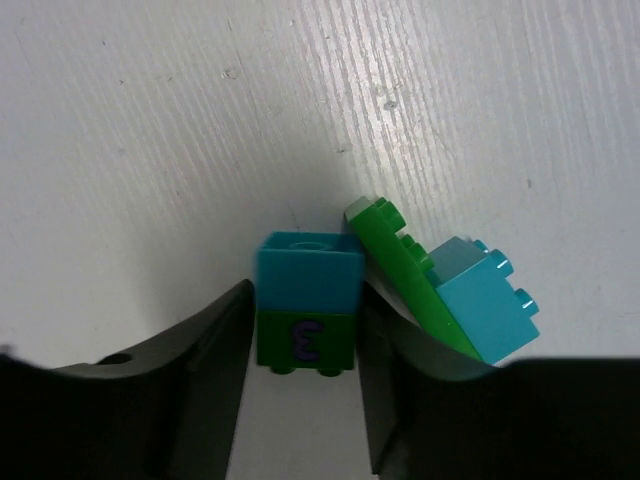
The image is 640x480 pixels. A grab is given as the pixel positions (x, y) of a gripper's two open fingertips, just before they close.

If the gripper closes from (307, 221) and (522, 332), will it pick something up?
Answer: Yes

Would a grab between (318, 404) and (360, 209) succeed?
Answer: No

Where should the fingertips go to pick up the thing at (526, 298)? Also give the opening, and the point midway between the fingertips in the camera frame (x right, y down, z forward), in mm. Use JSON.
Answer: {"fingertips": [[378, 327], [501, 194]], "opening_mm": 64, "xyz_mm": [42, 6, 139]}

